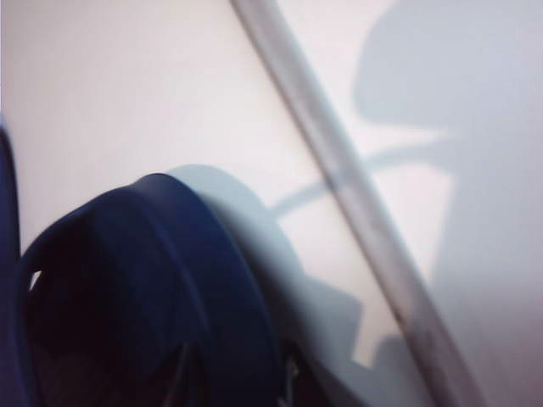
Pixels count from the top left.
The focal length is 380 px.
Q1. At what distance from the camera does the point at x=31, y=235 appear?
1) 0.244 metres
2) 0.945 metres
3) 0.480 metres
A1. 1

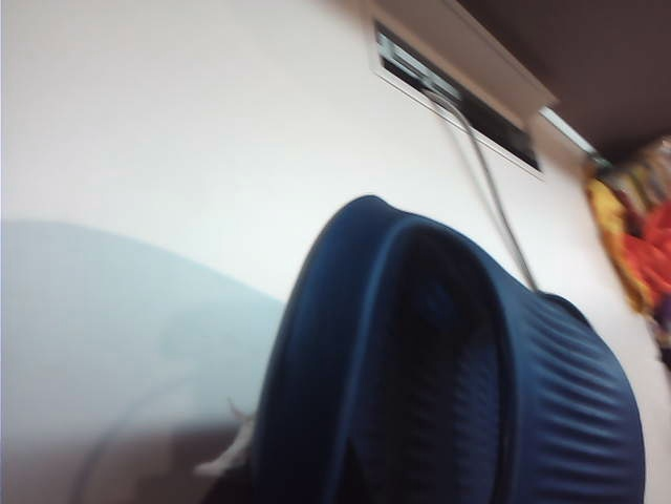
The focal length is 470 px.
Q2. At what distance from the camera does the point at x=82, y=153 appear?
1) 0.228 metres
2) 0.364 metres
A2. 1

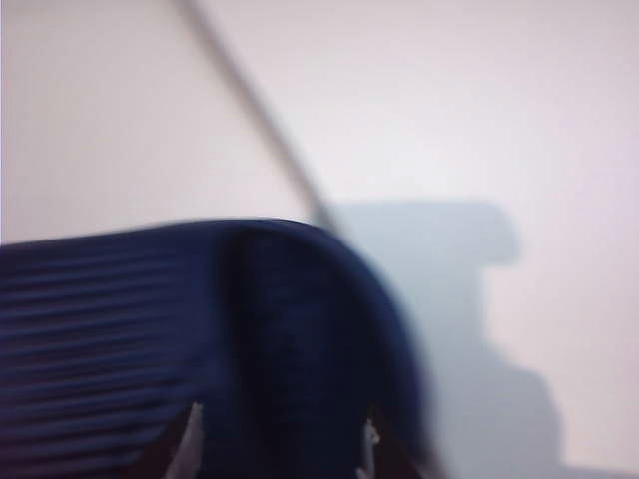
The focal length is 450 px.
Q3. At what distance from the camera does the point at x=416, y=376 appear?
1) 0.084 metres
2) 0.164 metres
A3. 2

